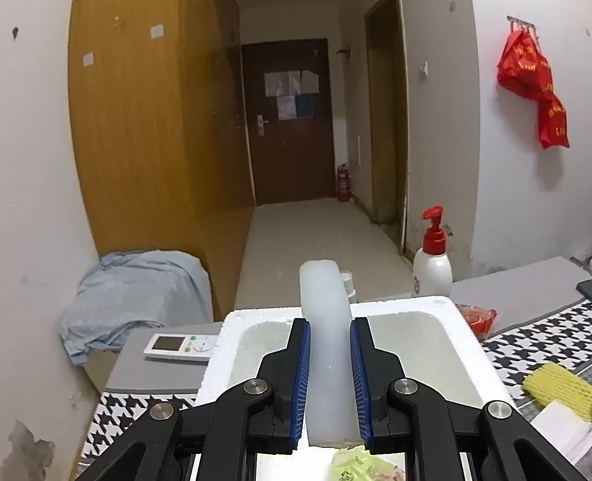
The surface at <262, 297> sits 1.94 m from the camera.
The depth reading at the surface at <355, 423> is 0.09 m.
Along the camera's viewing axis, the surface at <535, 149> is 1.15 m out.
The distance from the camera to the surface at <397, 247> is 2.39 m.
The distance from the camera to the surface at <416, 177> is 1.89 m.
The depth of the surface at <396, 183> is 2.64 m.
